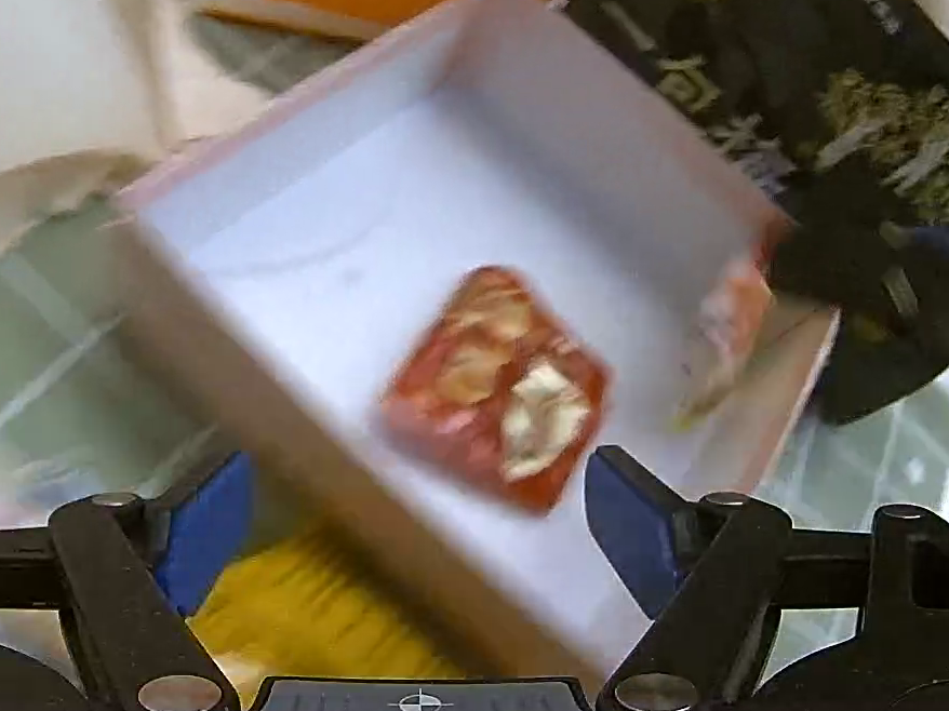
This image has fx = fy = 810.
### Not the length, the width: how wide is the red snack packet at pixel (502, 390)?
Around 71mm, I'd say.

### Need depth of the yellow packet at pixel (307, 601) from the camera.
That's 206mm.

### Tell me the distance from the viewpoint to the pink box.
It's roughly 219mm from the lens.

